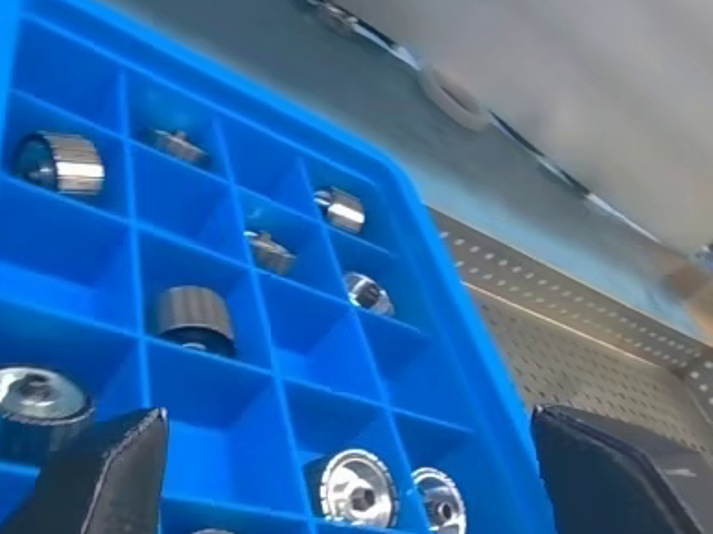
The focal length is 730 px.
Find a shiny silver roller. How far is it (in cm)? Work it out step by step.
Location: (59, 161)
Edges: (15, 163), (102, 163)
Apparent size = 102 − 15 = 87 px
Real size ≈ 3.1 cm
Distance from the camera = focal length × real size ÷ apparent size = 730 × 3.1 ÷ 87 = 26.0 cm
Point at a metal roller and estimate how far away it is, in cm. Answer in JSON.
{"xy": [350, 483], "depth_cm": 24.4}
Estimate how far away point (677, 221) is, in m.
0.93
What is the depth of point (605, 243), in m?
0.78
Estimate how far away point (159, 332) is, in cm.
24.0
